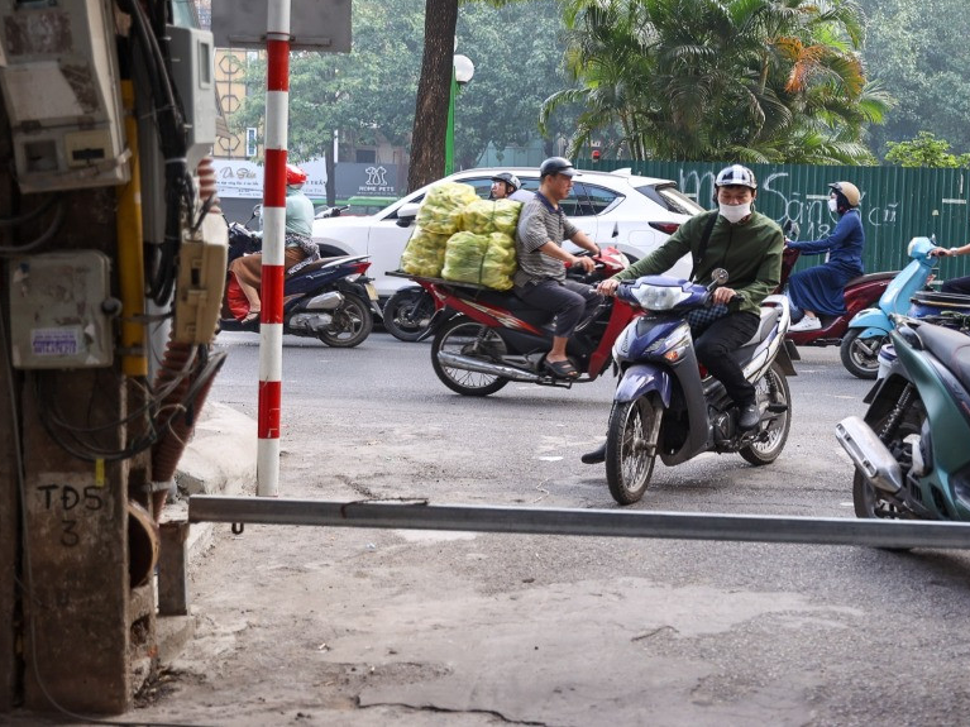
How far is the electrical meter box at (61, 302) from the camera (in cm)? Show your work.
Opposite edges: (61, 251), (61, 369)
Real size ≈ 31.5 cm
Size in the image = 369 - 251 = 118 px
Focal length ≈ 1580 px
Depth = focal length · real size / size in the image = 1580 · 31.5 / 118 = 421.8 cm
